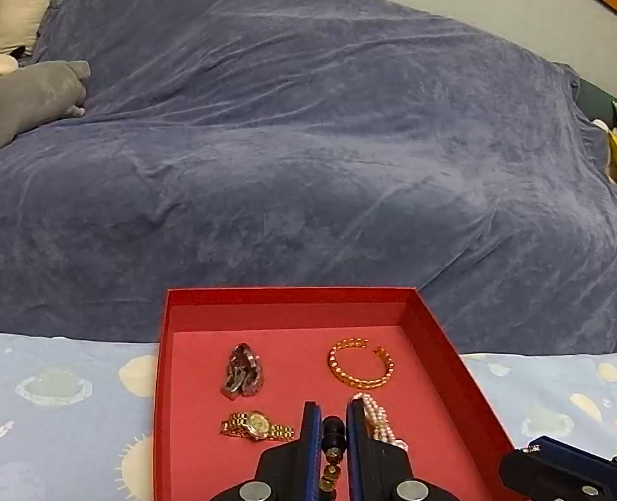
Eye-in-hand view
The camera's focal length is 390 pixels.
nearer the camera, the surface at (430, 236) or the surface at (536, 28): surface at (430, 236)
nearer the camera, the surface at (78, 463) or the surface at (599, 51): surface at (78, 463)
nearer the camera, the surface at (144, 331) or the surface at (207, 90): surface at (144, 331)
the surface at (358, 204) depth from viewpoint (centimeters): 77
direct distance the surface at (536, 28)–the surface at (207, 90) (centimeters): 136
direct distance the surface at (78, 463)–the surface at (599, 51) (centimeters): 220
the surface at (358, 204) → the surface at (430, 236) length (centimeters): 17
